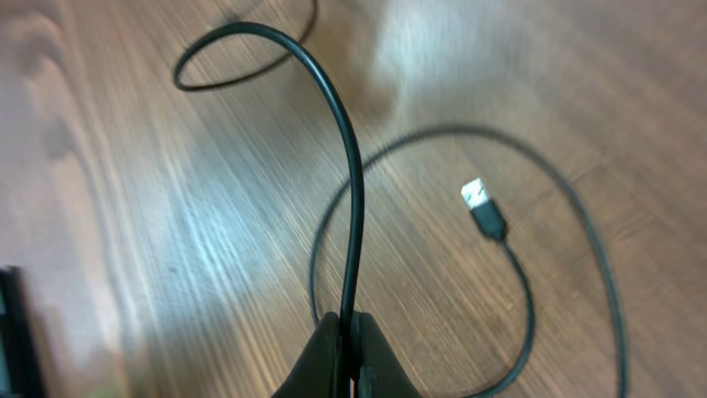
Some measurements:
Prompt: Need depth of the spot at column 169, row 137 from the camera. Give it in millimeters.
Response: roughly 302mm

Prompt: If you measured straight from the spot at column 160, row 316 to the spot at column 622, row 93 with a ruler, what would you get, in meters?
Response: roughly 0.339m

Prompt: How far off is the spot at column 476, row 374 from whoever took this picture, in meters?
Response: roughly 0.193m

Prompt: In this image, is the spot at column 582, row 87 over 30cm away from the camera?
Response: no

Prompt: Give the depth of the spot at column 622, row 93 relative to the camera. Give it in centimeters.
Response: roughly 18.7cm

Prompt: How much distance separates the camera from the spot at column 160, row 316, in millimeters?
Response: roughly 277mm

